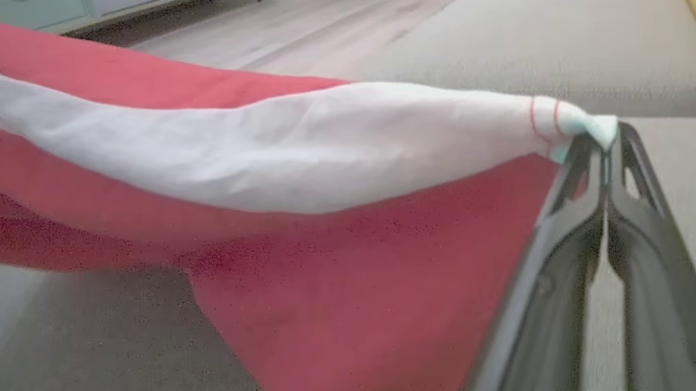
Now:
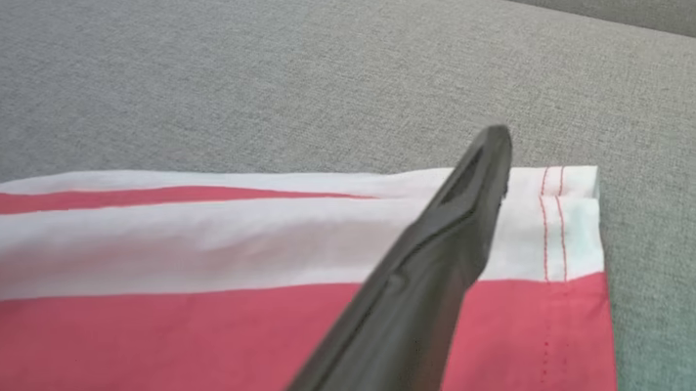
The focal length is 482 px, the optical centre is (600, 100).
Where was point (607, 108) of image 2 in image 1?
hidden
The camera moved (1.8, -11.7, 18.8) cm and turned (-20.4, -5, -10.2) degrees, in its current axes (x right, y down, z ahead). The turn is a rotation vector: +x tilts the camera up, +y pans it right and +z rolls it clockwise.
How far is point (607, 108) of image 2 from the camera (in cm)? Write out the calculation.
Same point in image 1: hidden, so can't triangulate
Depth by eye ≈ 21.1 cm
